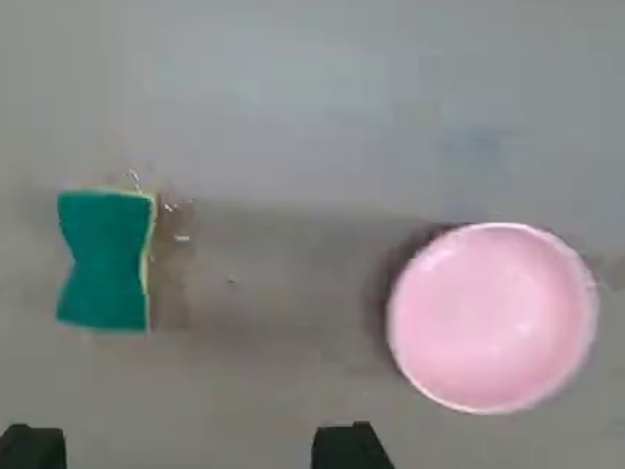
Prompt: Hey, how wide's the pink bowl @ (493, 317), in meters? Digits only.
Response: 0.139

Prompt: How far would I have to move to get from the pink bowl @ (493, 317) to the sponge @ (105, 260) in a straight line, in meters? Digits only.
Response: 0.288

